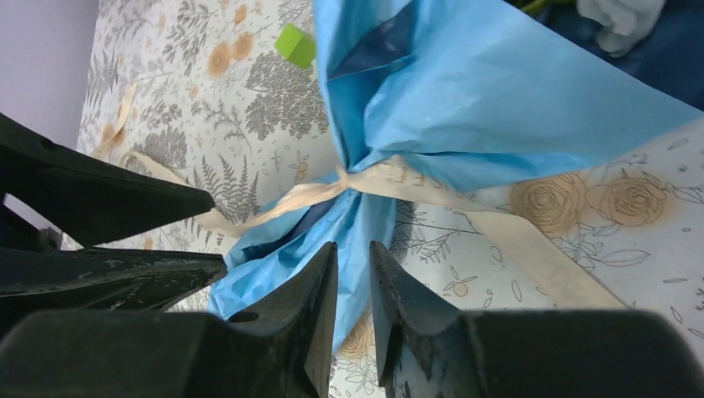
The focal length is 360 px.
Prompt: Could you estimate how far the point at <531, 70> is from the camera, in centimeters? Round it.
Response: 14 cm.

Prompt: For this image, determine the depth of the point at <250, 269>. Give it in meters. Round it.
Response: 0.26 m.

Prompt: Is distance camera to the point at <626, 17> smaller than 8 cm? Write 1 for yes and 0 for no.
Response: 0

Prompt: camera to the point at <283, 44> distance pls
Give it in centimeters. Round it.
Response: 31 cm.

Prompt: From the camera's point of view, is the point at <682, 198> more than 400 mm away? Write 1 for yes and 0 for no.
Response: 0

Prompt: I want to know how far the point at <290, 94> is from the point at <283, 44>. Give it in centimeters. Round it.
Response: 4 cm.

